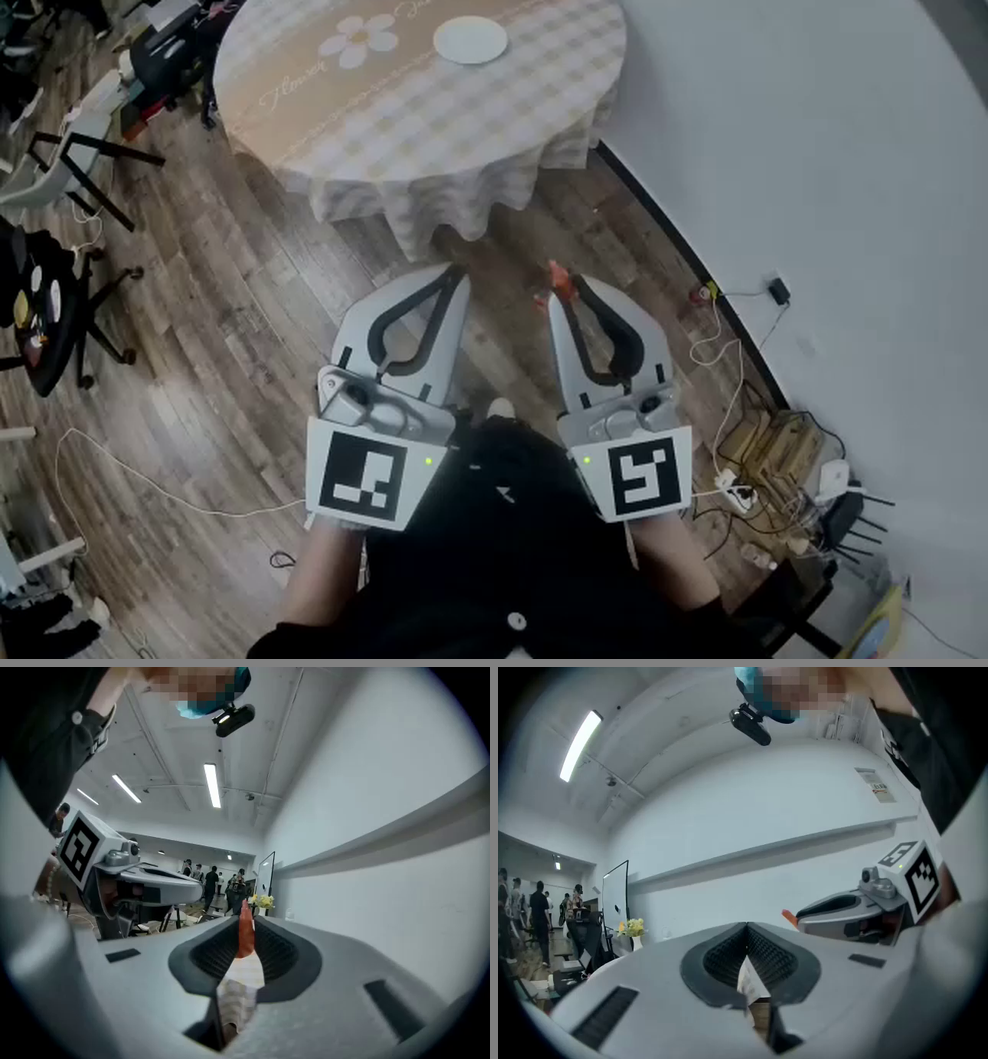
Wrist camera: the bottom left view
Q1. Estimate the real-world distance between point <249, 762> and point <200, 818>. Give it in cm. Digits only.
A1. 259.4

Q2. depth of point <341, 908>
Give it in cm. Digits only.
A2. 72.0

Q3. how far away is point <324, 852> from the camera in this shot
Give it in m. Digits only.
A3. 0.863

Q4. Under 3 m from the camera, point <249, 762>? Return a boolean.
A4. true

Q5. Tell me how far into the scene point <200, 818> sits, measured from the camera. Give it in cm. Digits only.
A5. 377.3

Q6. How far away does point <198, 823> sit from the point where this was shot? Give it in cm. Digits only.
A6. 373.7

